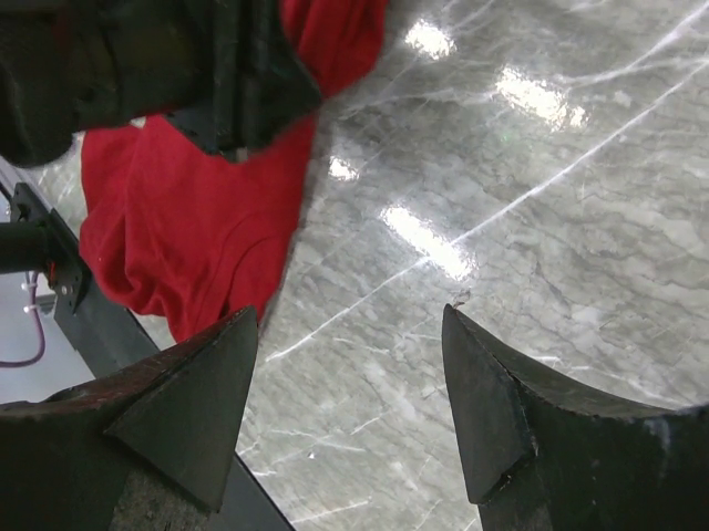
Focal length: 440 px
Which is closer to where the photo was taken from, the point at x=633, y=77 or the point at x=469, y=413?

The point at x=469, y=413

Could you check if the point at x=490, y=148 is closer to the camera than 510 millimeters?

Yes

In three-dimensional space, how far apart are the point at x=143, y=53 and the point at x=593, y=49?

202 millimeters

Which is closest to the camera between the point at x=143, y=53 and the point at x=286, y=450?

The point at x=143, y=53

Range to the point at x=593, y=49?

208 millimeters

